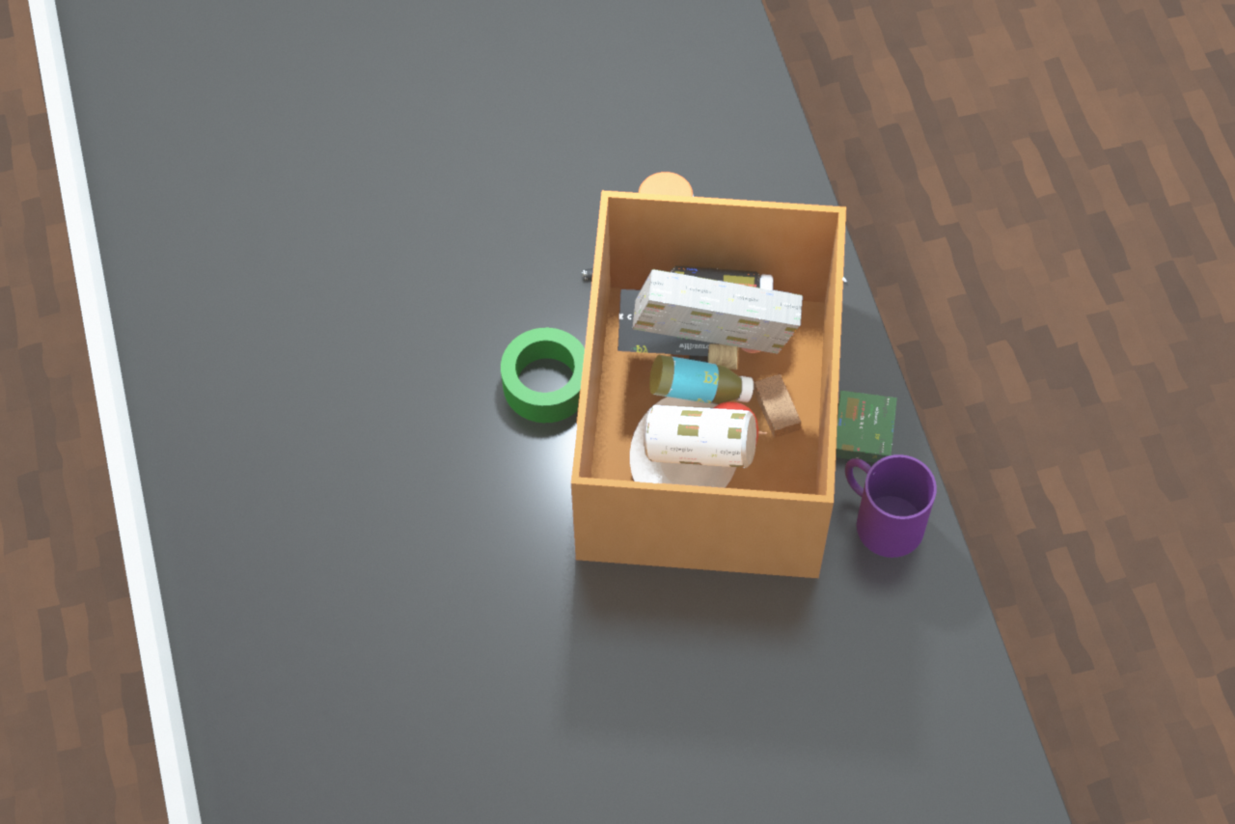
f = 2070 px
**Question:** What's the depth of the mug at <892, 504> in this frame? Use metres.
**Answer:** roughly 2.59 meters

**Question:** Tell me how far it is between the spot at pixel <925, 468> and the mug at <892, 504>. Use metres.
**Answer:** roughly 0.11 meters

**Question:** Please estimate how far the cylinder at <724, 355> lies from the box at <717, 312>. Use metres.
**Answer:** roughly 0.10 meters

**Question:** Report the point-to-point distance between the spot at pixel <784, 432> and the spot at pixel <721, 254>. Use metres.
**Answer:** roughly 0.24 meters

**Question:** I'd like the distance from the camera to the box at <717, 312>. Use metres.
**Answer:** roughly 2.43 meters

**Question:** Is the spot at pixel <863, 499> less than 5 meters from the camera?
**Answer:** yes

